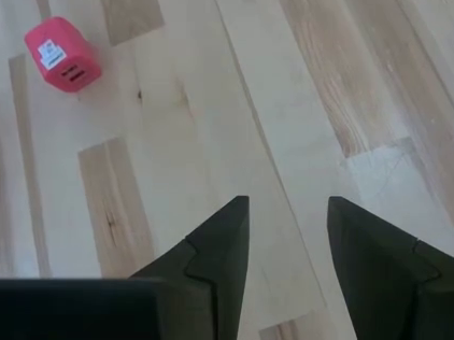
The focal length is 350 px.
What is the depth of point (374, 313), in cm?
7.5
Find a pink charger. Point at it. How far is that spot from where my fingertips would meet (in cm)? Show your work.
Where the fingertips would meet: pixel (291, 208), depth ~ 10.9 cm
Pink charger: pixel (62, 53), depth ~ 24.1 cm
Forward = object depth - fingertip depth = 24.1 - 10.9 = 13.2 cm
Right of the fingertips ~ -14.6 cm
Down from the fingertips ~ -8.5 cm
Distance = sqrt(forward**2 + right**2 + down**2) = sqrt(13.2**2 + (-14.6)**2 + (-8.5)**2) = 21.4 cm
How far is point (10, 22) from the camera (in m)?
0.297
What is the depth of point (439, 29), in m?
0.239
